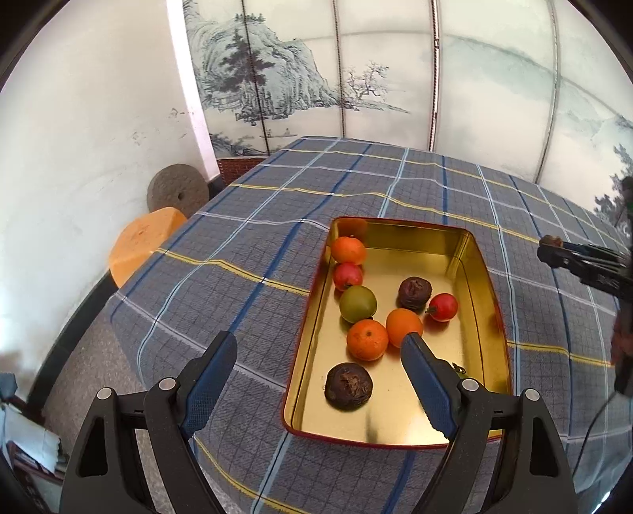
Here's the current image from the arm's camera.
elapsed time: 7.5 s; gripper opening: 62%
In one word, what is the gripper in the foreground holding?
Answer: Nothing
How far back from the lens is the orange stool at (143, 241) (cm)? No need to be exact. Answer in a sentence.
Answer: The camera sees the orange stool at (143, 241) at a depth of 65 centimeters.
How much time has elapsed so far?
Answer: 7.5 s
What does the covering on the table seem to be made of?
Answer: Woven fabric
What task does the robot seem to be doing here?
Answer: It seems to be picking up or sorting the fruit-like items in the tray.
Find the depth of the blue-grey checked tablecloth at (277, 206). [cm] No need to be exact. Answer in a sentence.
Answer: Seen from the camera, the blue-grey checked tablecloth at (277, 206) lies at a depth of 40 centimeters.
